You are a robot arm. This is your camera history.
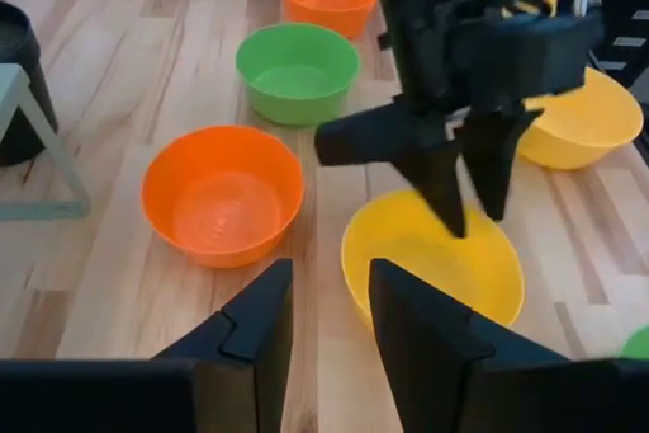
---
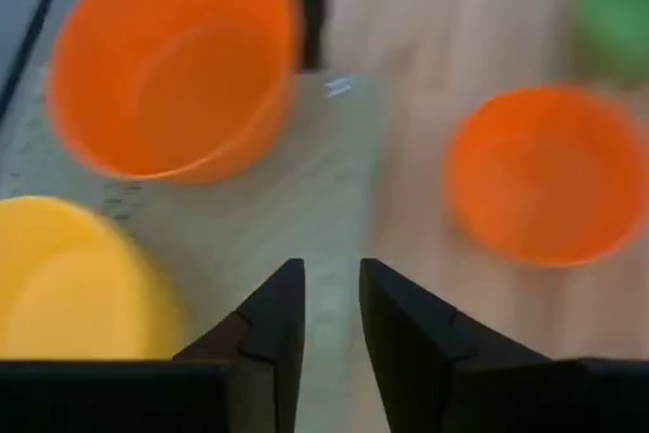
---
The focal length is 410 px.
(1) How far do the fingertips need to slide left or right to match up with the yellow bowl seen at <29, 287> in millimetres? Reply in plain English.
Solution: The TCP must translate sideways to align with the yellow bowl seen at <29, 287>, by 163 millimetres to the left.
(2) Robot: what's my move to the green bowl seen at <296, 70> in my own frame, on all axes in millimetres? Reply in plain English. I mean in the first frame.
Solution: Using the gripper's own axes, the move from the fingertips to the green bowl seen at <296, 70> is 11 millimetres to the left, 44 millimetres up and 381 millimetres forward.
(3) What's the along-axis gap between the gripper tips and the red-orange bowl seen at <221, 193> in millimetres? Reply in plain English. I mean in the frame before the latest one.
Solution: The remaining forward travel before the fingers are even with the red-orange bowl seen at <221, 193> is 243 millimetres.
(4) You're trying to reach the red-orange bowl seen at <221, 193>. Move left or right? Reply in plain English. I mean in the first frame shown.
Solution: To line up with the red-orange bowl seen at <221, 193>, the gripper must shift left.
